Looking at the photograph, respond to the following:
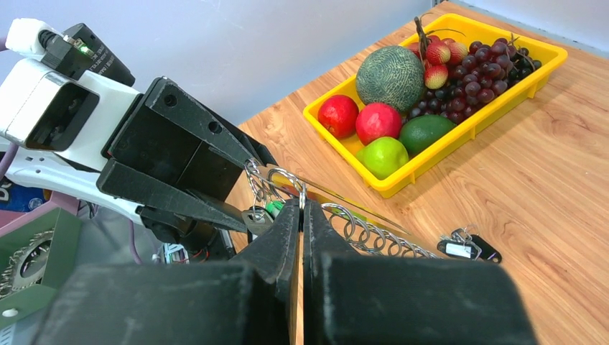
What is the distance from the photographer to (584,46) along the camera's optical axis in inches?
21.72

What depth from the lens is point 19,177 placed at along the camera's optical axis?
1.397 ft

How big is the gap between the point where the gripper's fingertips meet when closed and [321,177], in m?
0.420

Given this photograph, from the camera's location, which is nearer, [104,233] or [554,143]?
[554,143]

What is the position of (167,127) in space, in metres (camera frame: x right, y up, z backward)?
(-0.091, 0.029, -0.209)

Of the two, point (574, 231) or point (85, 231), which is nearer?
point (574, 231)

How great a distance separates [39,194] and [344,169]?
2.277 feet

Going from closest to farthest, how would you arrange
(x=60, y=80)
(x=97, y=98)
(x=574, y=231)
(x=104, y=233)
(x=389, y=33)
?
(x=60, y=80) → (x=97, y=98) → (x=574, y=231) → (x=104, y=233) → (x=389, y=33)

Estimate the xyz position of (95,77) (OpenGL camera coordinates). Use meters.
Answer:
(-0.124, 0.056, -0.184)

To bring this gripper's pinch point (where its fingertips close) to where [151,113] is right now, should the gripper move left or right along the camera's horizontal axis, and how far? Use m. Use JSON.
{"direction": "left", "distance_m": 0.092}

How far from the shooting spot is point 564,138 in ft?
1.498

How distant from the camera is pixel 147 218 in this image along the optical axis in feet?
1.442

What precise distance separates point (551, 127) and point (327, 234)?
1.774 ft

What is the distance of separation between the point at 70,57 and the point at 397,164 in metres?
0.407

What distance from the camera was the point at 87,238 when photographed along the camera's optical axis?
68.7 cm

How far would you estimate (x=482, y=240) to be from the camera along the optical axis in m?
0.409

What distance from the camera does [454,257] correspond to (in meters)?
0.411

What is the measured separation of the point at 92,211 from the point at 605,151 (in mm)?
981

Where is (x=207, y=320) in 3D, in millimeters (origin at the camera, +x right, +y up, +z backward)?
(-9, -15, -31)

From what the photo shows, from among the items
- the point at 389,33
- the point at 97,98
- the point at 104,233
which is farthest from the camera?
the point at 389,33

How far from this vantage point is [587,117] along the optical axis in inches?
18.20

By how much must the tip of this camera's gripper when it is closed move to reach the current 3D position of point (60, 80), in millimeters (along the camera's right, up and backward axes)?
(-117, 64, -7)

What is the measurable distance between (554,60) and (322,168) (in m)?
0.402

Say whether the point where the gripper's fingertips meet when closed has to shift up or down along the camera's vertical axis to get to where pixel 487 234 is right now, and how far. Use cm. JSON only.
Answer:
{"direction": "down", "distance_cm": 6.9}

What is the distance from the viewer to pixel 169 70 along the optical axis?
651 millimetres

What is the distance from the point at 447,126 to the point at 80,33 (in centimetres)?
46.4

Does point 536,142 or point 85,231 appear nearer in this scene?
point 536,142
